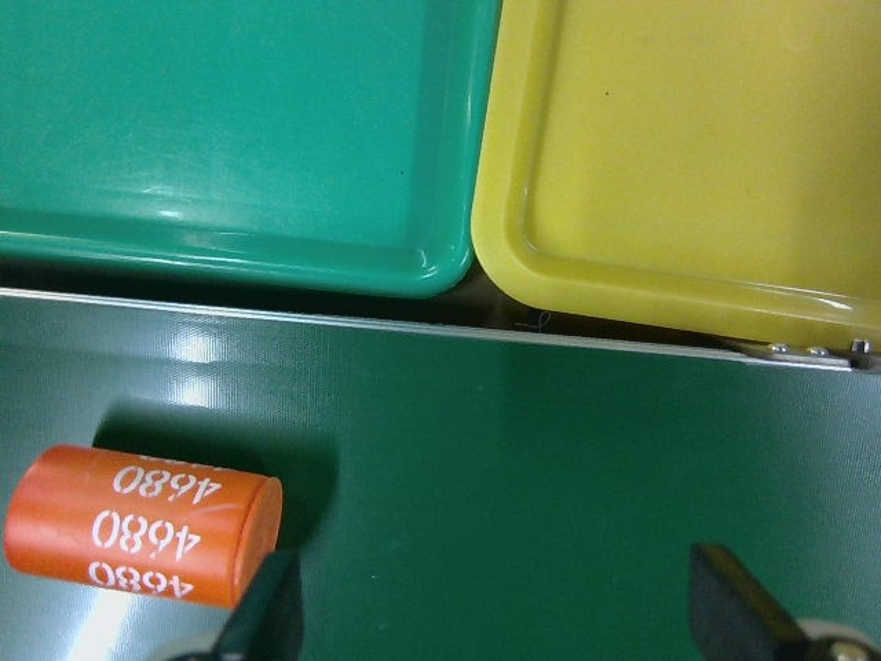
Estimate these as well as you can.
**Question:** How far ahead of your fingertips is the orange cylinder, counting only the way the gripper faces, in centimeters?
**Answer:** 4.7 centimeters

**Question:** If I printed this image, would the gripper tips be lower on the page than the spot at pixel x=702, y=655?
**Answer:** No

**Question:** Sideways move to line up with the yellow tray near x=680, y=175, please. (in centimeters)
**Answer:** 9.6 centimeters right

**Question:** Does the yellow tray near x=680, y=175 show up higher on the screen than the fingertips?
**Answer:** Yes

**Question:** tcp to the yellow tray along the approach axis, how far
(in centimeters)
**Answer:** 14.5 centimeters

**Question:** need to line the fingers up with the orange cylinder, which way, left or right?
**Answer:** Left

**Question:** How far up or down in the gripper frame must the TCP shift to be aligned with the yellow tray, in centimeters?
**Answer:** 11.3 centimeters up

